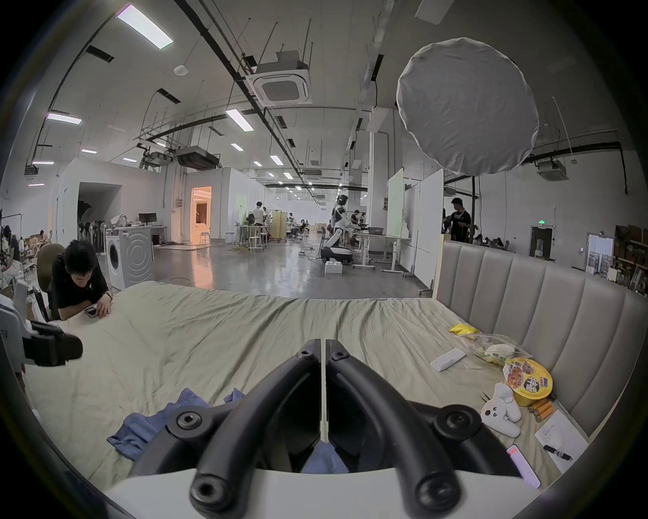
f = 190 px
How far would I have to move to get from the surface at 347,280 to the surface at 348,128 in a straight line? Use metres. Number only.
5.63
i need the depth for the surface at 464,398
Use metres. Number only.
0.31
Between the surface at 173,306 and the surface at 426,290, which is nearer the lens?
surface at 173,306
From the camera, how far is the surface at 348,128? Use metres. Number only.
5.70
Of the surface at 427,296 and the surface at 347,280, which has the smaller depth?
surface at 427,296
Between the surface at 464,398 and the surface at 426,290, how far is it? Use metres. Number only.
2.46
